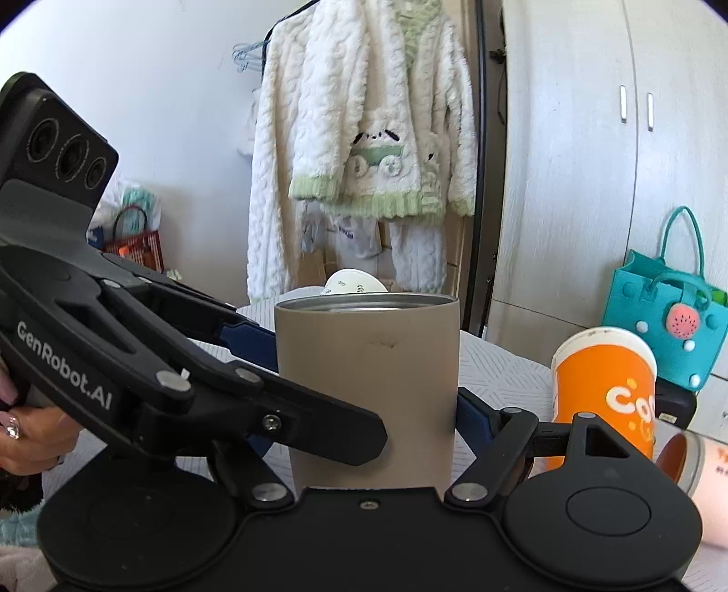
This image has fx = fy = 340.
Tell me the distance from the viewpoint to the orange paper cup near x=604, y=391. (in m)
0.158 metres
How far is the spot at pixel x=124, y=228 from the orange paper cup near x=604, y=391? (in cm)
129.7 centimetres
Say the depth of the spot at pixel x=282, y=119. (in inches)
31.2 inches
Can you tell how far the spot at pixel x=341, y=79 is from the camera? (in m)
0.551 metres
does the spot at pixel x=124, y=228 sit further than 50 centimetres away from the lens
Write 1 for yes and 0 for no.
1
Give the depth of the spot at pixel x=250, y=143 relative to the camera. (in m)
1.171 metres
